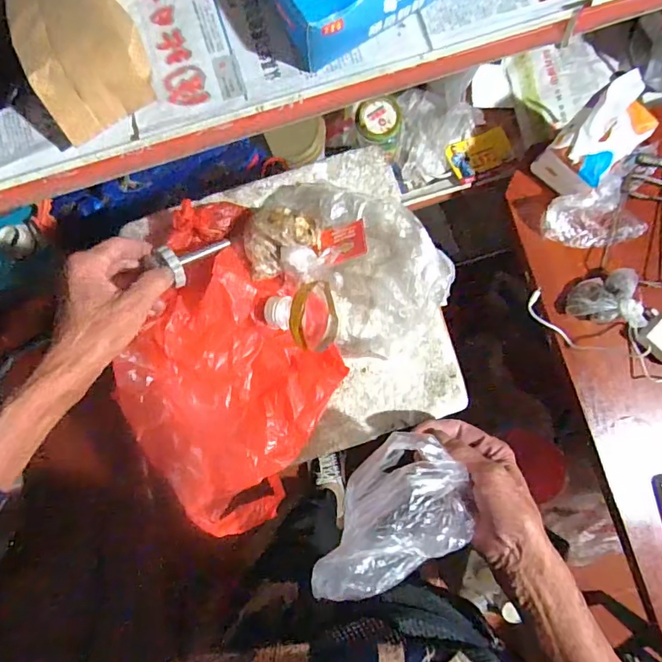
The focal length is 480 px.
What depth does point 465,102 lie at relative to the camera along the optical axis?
760mm

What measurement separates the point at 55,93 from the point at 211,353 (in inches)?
9.73

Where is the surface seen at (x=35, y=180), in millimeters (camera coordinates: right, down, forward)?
(-259, -131, 418)

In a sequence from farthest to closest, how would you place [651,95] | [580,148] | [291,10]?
[651,95], [580,148], [291,10]

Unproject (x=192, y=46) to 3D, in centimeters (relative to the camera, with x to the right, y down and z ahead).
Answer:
(-12.6, -25.7, 43.6)

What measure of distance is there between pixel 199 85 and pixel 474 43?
24.9cm

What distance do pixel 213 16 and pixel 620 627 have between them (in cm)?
149.0

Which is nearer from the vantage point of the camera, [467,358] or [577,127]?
[577,127]

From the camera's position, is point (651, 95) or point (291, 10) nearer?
point (291, 10)

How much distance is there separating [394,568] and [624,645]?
117.5 cm

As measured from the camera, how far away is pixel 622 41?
767 mm

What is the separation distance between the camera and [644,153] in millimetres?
695

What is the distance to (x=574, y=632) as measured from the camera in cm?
34.9

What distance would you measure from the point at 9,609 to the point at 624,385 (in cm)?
80.3

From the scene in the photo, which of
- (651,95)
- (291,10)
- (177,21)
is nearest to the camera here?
(291,10)

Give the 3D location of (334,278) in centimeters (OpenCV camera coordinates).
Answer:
(0.3, -4.7, 43.6)

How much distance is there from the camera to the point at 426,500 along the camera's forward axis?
360mm

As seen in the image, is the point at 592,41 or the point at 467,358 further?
the point at 467,358

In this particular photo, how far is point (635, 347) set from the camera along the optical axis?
659 mm

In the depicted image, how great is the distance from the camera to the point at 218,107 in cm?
42.7

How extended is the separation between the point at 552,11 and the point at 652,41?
0.468m

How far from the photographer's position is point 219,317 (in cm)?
44.3

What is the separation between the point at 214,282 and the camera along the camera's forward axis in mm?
429
